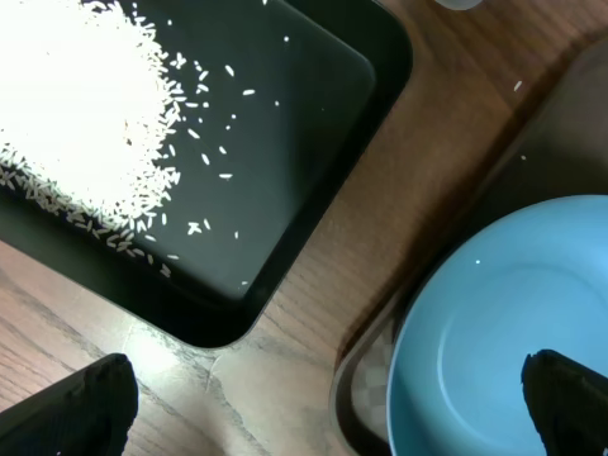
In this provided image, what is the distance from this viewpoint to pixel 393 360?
0.630 feet

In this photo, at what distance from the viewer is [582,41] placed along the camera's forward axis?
23.3 centimetres

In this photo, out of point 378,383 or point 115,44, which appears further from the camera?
point 378,383

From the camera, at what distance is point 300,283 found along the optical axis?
24.2cm

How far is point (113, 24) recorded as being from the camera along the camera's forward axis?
0.736 feet

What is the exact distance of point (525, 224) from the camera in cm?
21.4

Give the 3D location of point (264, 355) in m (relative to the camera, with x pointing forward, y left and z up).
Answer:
(0.245, 0.023, -0.075)

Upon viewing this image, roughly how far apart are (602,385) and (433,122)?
0.19 m

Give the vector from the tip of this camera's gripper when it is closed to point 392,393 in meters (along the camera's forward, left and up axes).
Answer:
(0.106, -0.039, -0.048)

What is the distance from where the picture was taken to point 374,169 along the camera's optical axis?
237 millimetres

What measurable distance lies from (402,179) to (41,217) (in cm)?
20.0

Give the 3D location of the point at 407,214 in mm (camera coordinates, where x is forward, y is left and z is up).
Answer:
(240, -61, 8)

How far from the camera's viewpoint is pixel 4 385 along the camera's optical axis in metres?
0.24

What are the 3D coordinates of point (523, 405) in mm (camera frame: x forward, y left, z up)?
(249, -138, -112)

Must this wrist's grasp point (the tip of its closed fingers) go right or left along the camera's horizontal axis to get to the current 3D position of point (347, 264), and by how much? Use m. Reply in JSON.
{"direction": "right", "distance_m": 0.021}

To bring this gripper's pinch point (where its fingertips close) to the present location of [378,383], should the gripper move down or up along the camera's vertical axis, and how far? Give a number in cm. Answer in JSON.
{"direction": "down", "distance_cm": 6.0}

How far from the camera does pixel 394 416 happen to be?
8.12 inches

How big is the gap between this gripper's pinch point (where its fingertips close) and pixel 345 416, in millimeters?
172

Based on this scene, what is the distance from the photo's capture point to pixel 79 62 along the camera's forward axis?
0.23 meters

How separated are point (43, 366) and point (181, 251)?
105 mm

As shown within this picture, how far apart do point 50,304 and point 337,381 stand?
6.68 inches

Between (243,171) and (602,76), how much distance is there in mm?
218

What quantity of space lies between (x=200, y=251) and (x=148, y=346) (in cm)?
6.4
